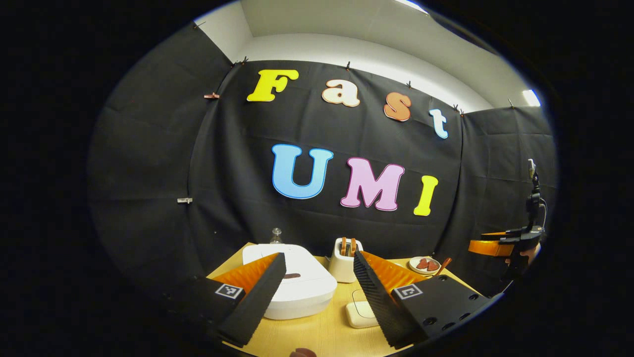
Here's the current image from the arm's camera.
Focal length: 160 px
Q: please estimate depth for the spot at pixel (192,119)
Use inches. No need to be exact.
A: 25 inches.
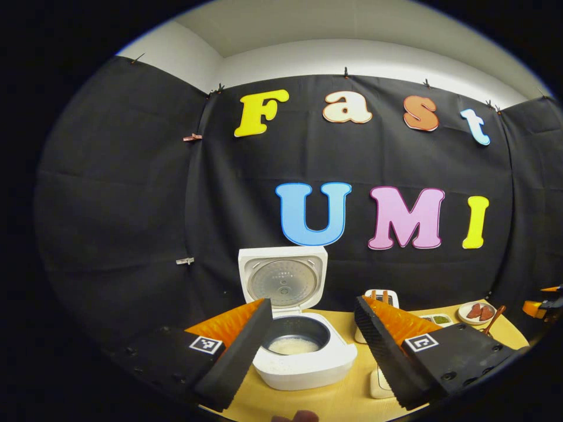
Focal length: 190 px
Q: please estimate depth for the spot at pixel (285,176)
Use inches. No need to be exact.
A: 33 inches.
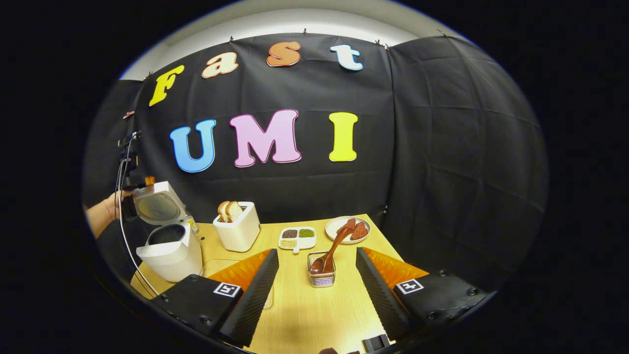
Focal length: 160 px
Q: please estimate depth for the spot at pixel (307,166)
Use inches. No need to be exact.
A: 32 inches.
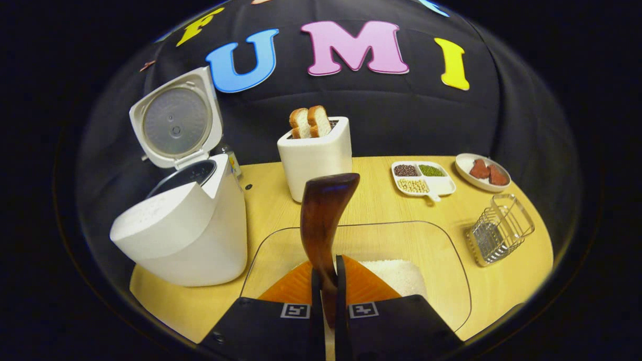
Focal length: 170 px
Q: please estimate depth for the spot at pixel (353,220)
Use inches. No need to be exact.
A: 12 inches.
